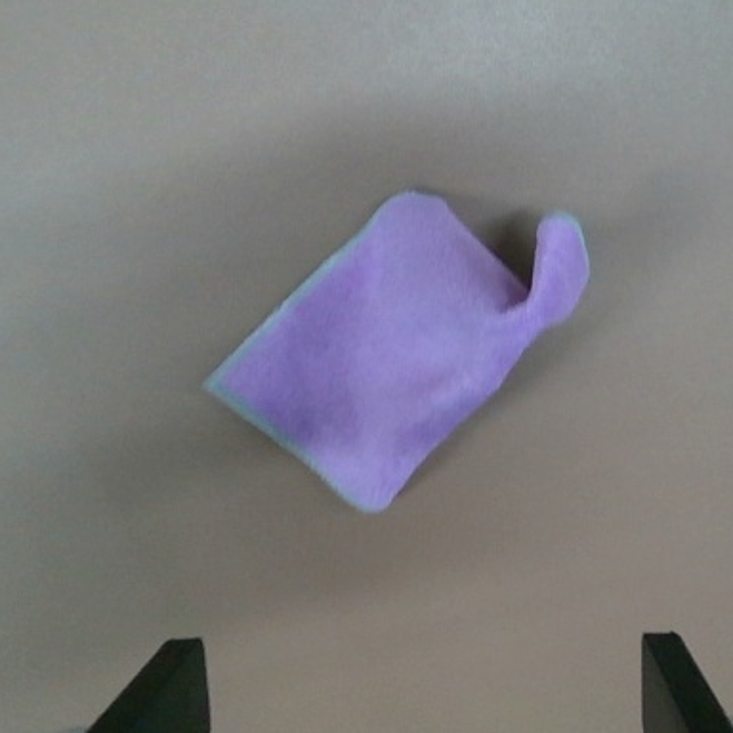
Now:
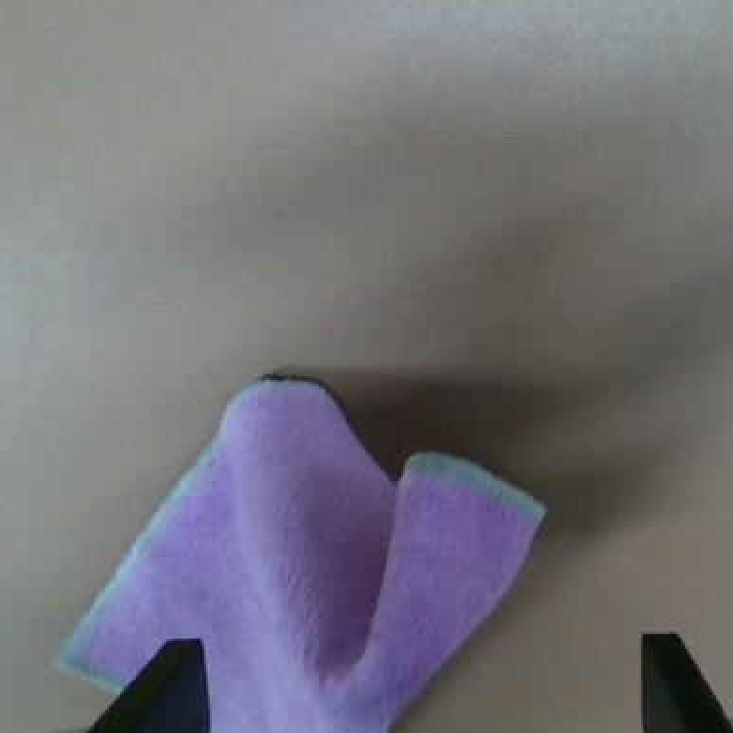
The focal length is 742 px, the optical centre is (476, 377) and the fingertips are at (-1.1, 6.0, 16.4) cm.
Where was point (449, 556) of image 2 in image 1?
[568, 261]
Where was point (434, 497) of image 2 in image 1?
[556, 236]
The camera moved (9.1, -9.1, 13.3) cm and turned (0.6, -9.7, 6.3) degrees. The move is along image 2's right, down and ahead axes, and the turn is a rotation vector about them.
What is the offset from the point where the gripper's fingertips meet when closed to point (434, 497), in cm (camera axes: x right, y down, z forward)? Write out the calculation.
In image 1: (556, 236)
Lens distortion: small
With the camera's turn undone = (556, 236) rotated by (-0.6, 9.7, -6.3) degrees = (670, 225)
Disparity in y = 225 - 497 = -272 px
Pixels from centre = 225 - 377 = -152 px
Depth = (focal length * move down - pixels from centre * move ahead) / disparity = (742 * (-9.1) - (-152) * 13.3) / (-272) = (-6752.2 - (-2021.6)) / (-272) = -4730.6 / (-272) = 17.4 cm
Right of the camera = (x - centre x) * depth / focal length = (434 - 476) * 17.4 / 742 = -1.0 cm
Down from the camera = (y - centre y) * depth / focal length = (497 - 377) * 17.4 / 742 = 2.8 cm
Offset = (right, down, depth) - fingertips = (-1.0, 2.8, 17.4) - (-1.1, 6.0, 16.4) = (0.1, -3.2, 1.0) cm
If I closed now, would that point be between the fingertips? no
